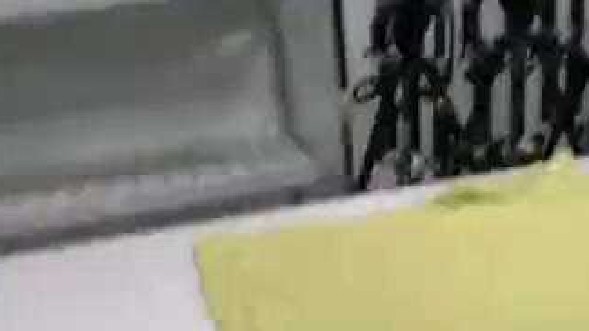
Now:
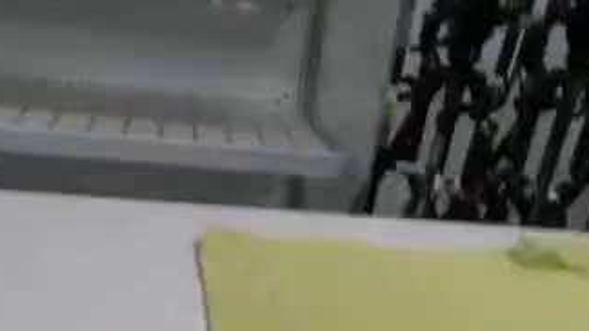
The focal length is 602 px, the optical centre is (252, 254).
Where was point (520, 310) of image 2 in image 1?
[442, 237]
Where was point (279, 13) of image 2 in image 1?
[244, 55]
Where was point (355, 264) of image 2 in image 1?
[316, 236]
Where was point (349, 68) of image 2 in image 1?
[310, 85]
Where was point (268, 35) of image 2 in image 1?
[239, 75]
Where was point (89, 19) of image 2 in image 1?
[86, 102]
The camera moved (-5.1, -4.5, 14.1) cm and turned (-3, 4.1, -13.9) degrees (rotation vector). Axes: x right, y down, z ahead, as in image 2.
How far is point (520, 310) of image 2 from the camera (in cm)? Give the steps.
Match in image 1: (442, 237)
Lens distortion: small
Corrected for the turn = (442, 237) rotated by (3, -4.1, 13.9) degrees = (398, 247)
Shift in x = 398 - 520 = -122 px
Pixels from centre = 398 - 252 = 146 px
Depth = (focal length * move right - pixels from centre * move ahead) / shift = (602 * (-5.1) - 146 * 14.1) / (-122) = (-3070.2 - 2058.6) / (-122) = -5128.8 / (-122) = 42.0 cm
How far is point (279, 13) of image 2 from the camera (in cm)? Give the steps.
Match in image 1: (244, 55)
Lens distortion: small
Corrected for the turn = (244, 55) rotated by (3, -4.1, 13.9) degrees = (254, 18)
Shift in x = 254 - 279 = -25 px
Pixels from centre = 254 - 252 = 2 px
Depth = (focal length * move right - pixels from centre * move ahead) / shift = (602 * (-5.1) - 2 * 14.1) / (-25) = (-3070.2 - 28.2) / (-25) = -3098.4 / (-25) = 123.9 cm
